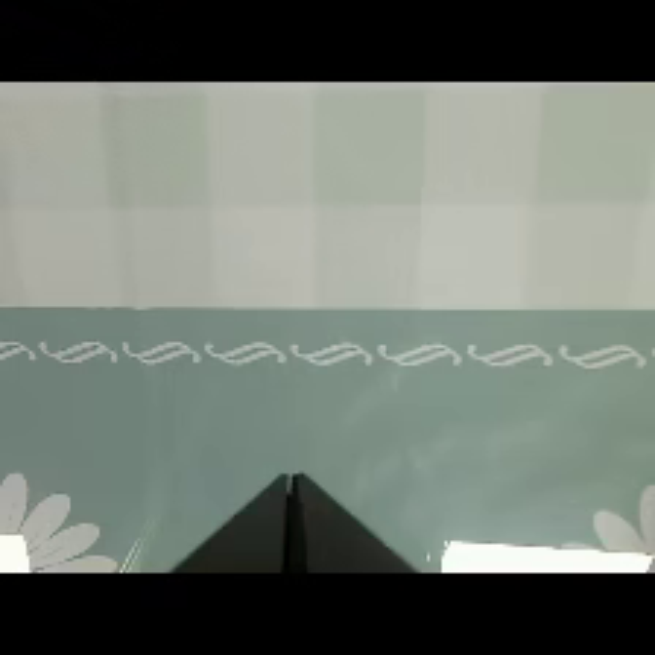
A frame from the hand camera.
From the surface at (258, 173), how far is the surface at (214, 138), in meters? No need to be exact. 0.02 m
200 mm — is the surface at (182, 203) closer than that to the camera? no
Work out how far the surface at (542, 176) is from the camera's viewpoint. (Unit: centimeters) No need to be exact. 27 cm
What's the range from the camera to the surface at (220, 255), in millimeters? 290 mm
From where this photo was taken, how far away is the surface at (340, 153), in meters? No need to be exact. 0.27 m
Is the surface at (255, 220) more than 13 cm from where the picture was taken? yes
